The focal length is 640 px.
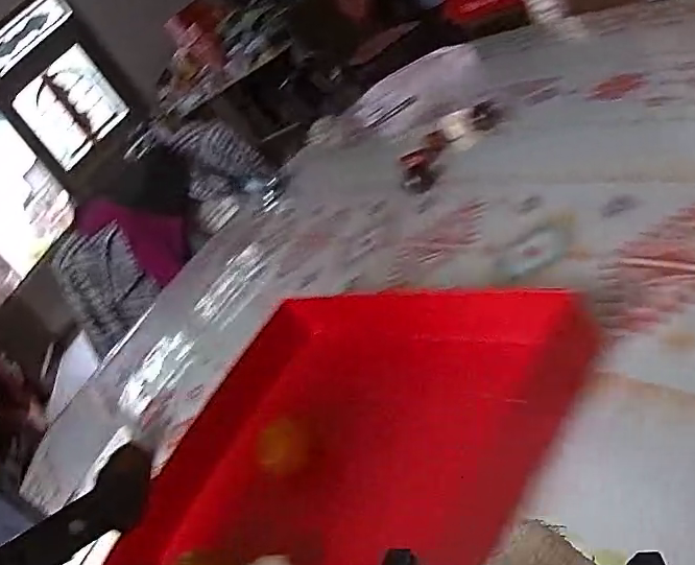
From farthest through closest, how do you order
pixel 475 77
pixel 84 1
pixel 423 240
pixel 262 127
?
pixel 84 1, pixel 262 127, pixel 475 77, pixel 423 240

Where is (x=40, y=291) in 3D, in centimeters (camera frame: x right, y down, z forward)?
(-237.3, -3.0, 452.6)

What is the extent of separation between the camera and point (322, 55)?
3518 mm

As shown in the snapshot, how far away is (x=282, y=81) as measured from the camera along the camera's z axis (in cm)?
388.5

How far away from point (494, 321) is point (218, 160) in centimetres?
106.3

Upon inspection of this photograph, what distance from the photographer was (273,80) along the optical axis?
3934 mm

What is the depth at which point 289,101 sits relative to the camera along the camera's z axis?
3952 millimetres

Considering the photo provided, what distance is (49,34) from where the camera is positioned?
15.026 feet

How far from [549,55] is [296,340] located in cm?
42.1

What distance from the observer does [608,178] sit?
376 millimetres

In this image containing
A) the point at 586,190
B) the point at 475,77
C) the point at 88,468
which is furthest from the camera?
the point at 475,77

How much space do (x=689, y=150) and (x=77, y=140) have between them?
5213 mm

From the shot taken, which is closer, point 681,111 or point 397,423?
point 397,423

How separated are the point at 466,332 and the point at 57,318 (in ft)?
15.83

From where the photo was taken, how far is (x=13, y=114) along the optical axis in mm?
4529

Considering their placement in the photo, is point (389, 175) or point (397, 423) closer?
point (397, 423)

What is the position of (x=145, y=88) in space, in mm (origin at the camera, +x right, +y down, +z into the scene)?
(-1732, -1630, 5010)

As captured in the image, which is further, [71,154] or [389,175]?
[71,154]

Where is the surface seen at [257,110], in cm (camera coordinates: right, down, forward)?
(-64.4, -116.0, 421.5)

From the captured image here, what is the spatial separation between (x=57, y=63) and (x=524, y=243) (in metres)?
5.29

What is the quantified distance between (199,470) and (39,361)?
461.2cm

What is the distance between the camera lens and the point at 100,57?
15.811 feet

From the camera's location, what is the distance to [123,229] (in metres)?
1.17
